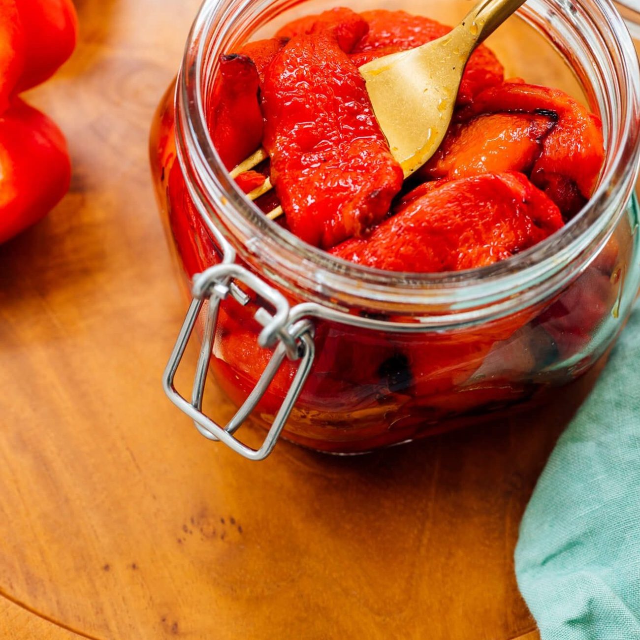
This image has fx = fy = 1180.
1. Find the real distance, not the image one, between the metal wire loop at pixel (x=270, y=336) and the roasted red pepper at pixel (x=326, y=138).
About 6.0 centimeters apart.
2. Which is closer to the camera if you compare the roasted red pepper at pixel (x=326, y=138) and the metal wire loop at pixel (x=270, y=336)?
I'd say the metal wire loop.
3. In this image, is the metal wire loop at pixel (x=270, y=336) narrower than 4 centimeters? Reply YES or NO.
YES
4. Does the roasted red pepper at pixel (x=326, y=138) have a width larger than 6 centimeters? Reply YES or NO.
NO
